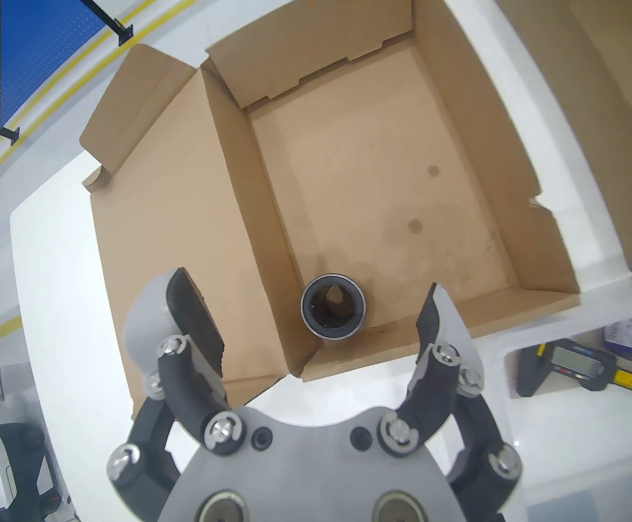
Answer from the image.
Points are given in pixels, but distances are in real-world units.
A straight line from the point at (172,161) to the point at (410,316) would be 12 inches long.
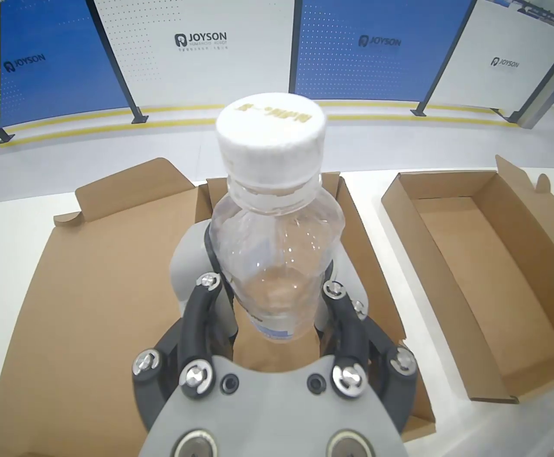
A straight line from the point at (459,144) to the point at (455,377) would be 97 inches long.
